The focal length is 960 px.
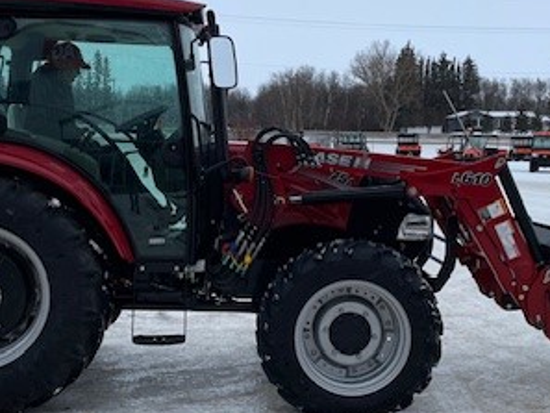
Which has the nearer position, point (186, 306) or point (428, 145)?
point (186, 306)

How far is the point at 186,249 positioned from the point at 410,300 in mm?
1209

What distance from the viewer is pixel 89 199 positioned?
490 cm

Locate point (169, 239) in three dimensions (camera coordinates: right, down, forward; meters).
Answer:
(-0.56, 0.18, 5.11)

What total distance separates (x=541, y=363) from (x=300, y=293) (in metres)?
2.36

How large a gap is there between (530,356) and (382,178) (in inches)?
82.7

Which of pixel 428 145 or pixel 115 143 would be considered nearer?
pixel 115 143

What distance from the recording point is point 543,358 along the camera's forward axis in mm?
6614

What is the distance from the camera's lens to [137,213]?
5.06 metres

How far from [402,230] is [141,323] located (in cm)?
241

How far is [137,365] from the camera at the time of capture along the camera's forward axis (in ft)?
20.0

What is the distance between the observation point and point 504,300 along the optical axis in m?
5.56

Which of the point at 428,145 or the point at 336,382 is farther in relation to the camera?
the point at 428,145

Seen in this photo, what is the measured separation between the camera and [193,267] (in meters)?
5.18

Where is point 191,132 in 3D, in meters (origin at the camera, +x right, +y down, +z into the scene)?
(-0.44, -0.39, 5.06)

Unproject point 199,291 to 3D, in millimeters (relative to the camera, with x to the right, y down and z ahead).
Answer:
(-418, 467, 5271)

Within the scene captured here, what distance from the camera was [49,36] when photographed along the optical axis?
4957 millimetres

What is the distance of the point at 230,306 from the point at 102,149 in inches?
44.1

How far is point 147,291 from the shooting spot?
525 centimetres

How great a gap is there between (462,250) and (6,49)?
2.80 meters

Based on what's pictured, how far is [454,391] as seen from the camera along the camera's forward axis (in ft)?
18.5
